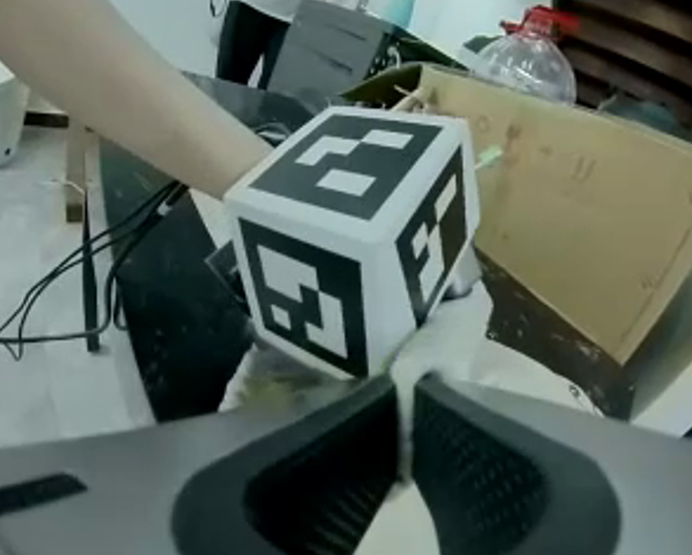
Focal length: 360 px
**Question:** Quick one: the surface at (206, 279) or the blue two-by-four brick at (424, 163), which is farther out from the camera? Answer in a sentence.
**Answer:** I don't see a blue two-by-four brick.

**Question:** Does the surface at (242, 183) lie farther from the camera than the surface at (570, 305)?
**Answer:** no

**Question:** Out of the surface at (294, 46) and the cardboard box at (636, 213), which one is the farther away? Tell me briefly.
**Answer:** Probably the surface at (294, 46).

